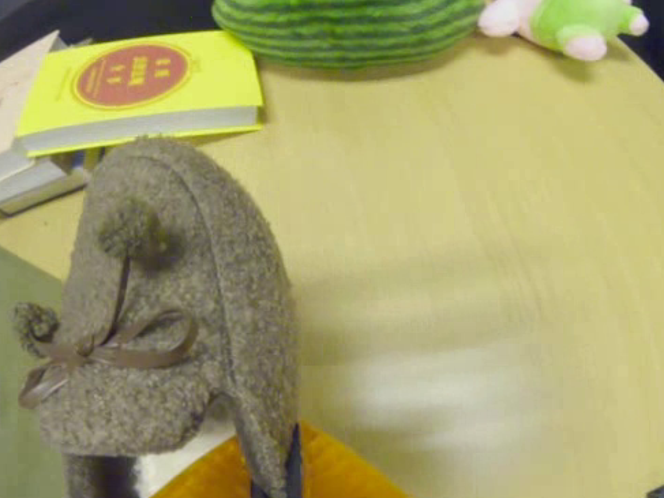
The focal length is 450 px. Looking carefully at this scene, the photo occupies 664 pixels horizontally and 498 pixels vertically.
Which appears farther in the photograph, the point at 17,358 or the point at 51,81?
the point at 51,81

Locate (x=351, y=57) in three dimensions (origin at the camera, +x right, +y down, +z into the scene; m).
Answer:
(0.026, -0.233, 0.438)

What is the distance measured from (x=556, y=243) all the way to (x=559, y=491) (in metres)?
0.229

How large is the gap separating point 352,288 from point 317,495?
26.9cm

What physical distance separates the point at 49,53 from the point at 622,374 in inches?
29.03

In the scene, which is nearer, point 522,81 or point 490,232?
point 490,232

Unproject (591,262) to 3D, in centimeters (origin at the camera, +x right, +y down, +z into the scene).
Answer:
(22.2, 1.1, 33.6)

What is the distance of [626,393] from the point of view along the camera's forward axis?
27.7 centimetres

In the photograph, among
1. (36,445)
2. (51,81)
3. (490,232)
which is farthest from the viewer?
(51,81)

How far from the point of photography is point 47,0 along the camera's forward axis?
0.476 m

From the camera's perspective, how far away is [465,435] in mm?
290

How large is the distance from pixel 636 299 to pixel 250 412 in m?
0.343

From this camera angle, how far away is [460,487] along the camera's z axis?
0.885ft

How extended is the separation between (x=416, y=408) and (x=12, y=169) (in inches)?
19.16

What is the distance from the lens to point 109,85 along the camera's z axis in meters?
0.423

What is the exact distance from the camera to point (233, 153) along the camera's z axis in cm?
46.6

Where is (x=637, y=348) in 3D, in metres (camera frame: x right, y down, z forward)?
(0.251, 0.087, 0.292)

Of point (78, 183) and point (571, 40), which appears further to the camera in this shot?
point (78, 183)

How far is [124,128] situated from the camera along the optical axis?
0.411 meters

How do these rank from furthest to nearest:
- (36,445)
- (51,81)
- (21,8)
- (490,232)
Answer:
1. (21,8)
2. (51,81)
3. (490,232)
4. (36,445)

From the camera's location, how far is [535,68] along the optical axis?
0.456 metres

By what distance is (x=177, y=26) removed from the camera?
1.963ft

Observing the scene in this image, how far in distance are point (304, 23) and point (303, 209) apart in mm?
219
